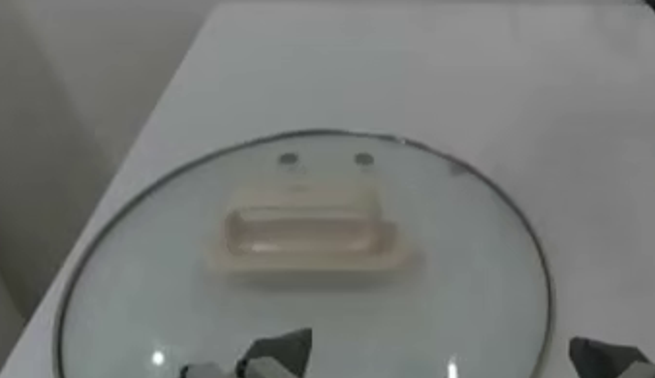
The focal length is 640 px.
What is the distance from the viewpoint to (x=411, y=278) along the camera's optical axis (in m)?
0.37

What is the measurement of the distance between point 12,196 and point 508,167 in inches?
27.15

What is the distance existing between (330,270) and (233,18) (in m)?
0.35

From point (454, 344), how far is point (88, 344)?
195 millimetres

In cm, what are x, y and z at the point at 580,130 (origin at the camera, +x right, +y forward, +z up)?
(19.3, 46.5, 4.4)

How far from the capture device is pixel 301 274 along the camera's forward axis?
377 mm

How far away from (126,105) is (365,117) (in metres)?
0.37

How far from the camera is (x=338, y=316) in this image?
1.159ft

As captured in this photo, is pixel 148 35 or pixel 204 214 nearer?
pixel 204 214

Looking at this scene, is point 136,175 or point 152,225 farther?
point 136,175

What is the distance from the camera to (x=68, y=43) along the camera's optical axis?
72.3 cm

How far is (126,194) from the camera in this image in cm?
45.0

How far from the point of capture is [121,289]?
1.254 feet

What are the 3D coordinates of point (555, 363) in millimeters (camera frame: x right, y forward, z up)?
(120, 322, -92)

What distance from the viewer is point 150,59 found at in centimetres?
72.3

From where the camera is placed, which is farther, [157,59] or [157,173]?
[157,59]

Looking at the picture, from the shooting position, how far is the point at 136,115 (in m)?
0.77

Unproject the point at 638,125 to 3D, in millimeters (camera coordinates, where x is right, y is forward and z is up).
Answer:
(240, 465, 49)

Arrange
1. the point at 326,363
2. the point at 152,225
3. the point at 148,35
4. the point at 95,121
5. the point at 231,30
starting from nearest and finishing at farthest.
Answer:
the point at 326,363
the point at 152,225
the point at 231,30
the point at 148,35
the point at 95,121

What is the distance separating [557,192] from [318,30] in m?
0.29

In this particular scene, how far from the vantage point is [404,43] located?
0.58 m

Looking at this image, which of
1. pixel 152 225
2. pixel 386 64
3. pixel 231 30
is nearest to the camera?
pixel 152 225

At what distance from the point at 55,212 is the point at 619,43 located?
72.5cm
